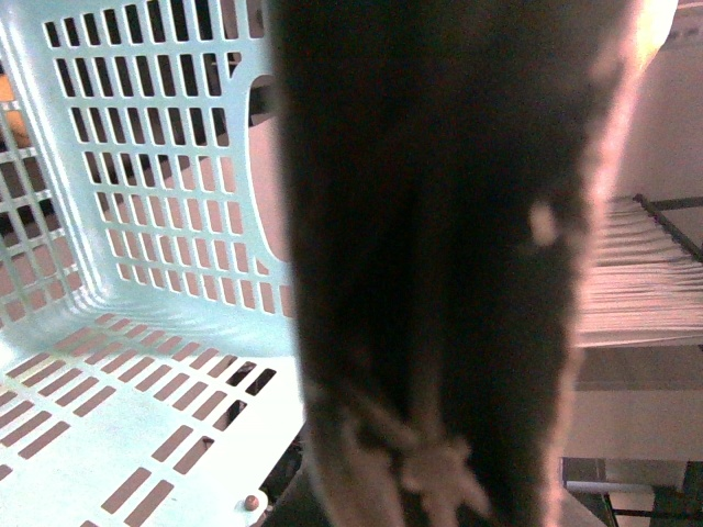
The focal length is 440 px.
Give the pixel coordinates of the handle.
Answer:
[438, 242]

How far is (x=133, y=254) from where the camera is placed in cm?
20.0
